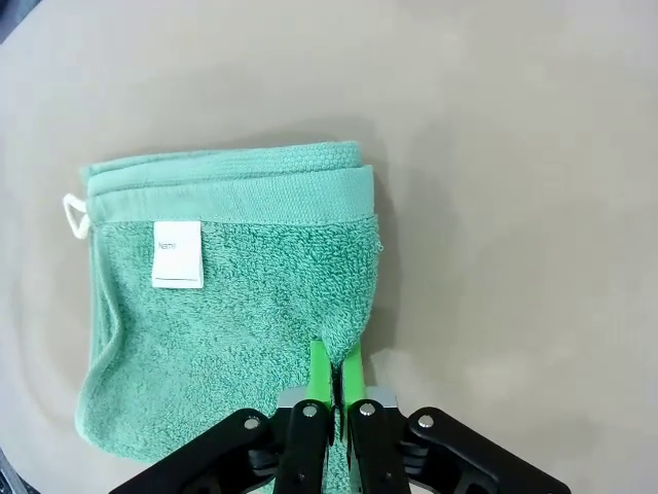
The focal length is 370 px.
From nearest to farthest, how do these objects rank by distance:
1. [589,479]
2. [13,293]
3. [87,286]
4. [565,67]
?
[565,67]
[589,479]
[87,286]
[13,293]

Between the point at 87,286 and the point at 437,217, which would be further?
the point at 87,286

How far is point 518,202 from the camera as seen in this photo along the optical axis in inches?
5.41

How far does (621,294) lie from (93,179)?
0.263 meters

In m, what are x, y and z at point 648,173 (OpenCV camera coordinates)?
(0.137, -0.034, 0.116)

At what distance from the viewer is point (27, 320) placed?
271mm

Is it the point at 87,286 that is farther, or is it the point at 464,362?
the point at 87,286

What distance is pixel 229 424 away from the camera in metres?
0.093

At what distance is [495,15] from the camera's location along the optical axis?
0.409ft

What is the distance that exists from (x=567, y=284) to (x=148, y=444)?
0.670 ft

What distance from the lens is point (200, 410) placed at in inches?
6.07

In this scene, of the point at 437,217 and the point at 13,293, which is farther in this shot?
the point at 13,293

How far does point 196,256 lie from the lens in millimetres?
148

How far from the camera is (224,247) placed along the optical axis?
14.4 centimetres

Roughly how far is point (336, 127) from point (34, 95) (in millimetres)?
271

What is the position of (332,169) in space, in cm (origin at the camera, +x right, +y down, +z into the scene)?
(0.1, -2.9, 12.5)

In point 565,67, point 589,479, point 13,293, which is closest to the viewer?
point 565,67

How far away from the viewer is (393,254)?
0.157m

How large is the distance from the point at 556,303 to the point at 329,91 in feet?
0.442

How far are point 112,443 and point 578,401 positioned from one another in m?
0.232

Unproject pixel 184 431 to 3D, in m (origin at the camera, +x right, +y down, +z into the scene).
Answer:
(-0.068, 0.083, 0.151)

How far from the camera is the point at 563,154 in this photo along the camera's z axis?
128 millimetres

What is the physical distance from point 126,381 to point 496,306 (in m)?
0.178
